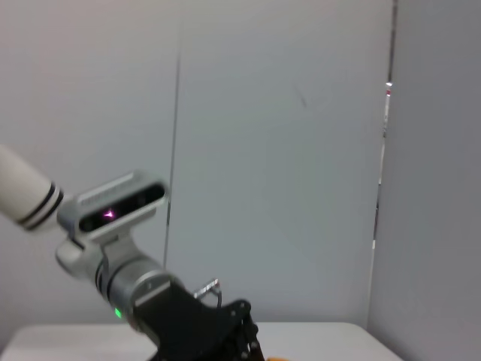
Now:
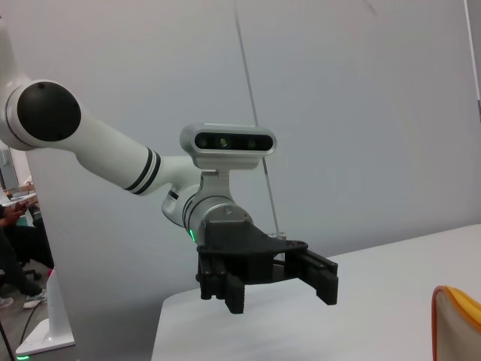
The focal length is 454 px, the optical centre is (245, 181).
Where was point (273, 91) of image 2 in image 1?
[195, 147]
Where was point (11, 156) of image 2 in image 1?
out of view
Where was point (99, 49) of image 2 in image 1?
[29, 55]
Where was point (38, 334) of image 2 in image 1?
out of view
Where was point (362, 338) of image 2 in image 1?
out of view
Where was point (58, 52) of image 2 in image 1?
out of view
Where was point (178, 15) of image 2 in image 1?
[121, 48]
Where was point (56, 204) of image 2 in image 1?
out of view
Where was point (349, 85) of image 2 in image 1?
[267, 162]
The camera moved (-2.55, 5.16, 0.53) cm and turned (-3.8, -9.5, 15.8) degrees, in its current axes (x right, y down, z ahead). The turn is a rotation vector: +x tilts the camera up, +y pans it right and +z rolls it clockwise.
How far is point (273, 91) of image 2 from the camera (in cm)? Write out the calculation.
Same point in image 1: (195, 147)
Lens distortion: small
Without the rotation = (195, 147) rotated by (3.8, 9.5, -15.8) degrees = (258, 122)
Disparity in y = 122 - 91 = 31 px
Pixels from centre = 122 - 181 = -59 px
Depth = (focal length * move down - pixels from centre * move ahead) / disparity = (454 * 5.16 - (-59) * 0.53) / 31 = (2342.64 - (-31.27)) / 31 = 2373.91 / 31 = 76.6 cm
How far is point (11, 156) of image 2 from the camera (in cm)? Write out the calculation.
Same point in image 1: out of view, so can't triangulate
Estimated depth ≈ 528.0 cm
